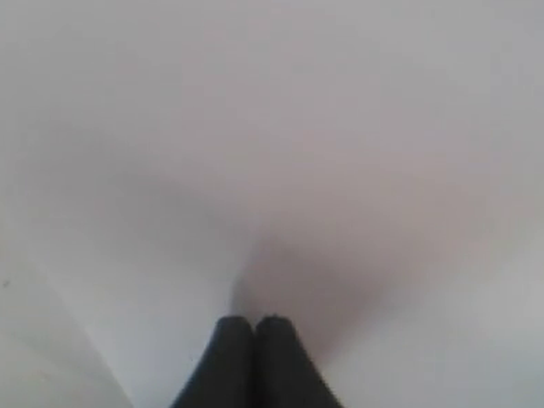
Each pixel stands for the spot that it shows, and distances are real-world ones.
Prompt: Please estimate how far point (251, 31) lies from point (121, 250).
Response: 0.055 m

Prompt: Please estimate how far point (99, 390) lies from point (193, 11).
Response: 0.079 m

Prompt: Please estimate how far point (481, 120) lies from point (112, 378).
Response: 0.095 m

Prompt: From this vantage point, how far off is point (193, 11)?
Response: 0.144 m

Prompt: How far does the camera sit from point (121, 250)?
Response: 0.127 m

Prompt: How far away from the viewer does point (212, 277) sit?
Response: 0.129 m

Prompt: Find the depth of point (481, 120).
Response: 0.153 m

